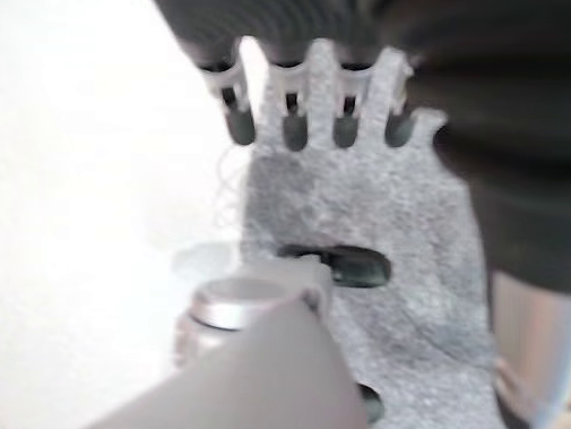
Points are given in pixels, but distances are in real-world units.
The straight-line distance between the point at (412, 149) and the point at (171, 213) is 0.43 meters.
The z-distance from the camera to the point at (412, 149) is 0.60 meters.
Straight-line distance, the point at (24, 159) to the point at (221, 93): 0.67 meters.
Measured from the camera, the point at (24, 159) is 0.67 meters away.
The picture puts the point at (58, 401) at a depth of 0.68 meters.
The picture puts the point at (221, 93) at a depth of 0.14 meters.
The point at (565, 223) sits 0.05 meters from the camera.
